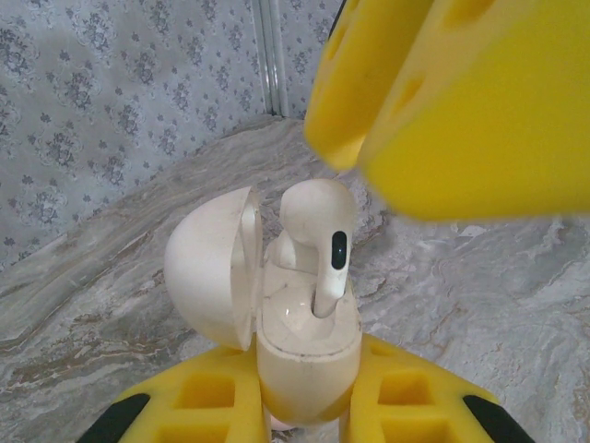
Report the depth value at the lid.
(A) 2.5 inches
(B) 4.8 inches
A
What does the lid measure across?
0.7 inches
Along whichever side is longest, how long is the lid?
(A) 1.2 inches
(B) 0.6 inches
A
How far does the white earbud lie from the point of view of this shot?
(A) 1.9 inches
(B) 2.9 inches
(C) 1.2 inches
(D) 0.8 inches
B
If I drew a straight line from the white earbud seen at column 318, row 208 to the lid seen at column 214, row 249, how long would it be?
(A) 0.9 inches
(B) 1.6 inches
A
